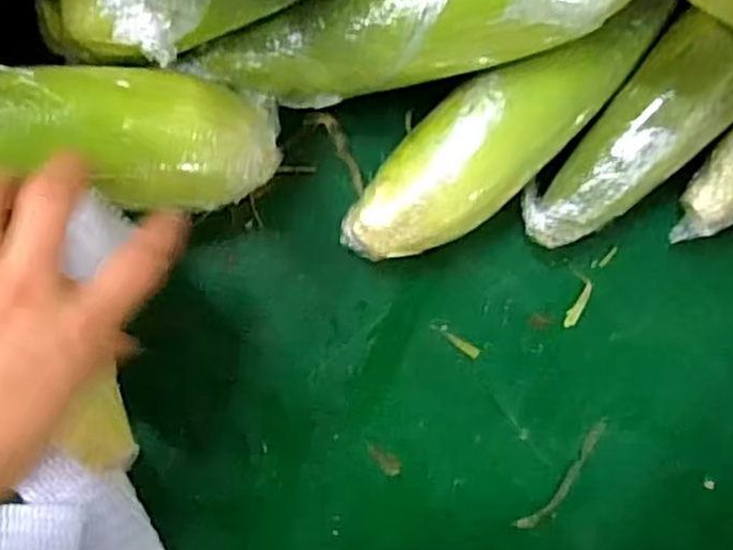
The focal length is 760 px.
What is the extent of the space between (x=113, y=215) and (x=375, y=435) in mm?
194

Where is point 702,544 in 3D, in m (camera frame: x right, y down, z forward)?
(0.209, 0.171, 0.471)

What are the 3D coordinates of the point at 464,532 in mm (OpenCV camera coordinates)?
(59, 158, 448)

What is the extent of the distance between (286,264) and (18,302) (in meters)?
0.186

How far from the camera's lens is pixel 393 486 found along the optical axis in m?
0.441

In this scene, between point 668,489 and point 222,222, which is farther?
point 668,489

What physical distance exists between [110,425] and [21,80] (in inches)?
6.42

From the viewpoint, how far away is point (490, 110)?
15.39 inches

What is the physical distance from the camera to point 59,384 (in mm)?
268

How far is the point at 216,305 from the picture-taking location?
42.8 centimetres

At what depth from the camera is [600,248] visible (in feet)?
1.485

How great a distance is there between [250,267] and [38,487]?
0.564ft

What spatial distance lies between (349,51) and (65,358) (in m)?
0.201

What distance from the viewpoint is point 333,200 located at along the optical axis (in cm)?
43.6

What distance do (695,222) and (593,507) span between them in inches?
6.93

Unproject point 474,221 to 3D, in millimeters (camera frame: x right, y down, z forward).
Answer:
(56, -25, 415)

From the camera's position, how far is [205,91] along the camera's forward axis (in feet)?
1.246

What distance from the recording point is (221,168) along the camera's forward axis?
0.378 meters

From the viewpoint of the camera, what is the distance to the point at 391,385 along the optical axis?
0.442m
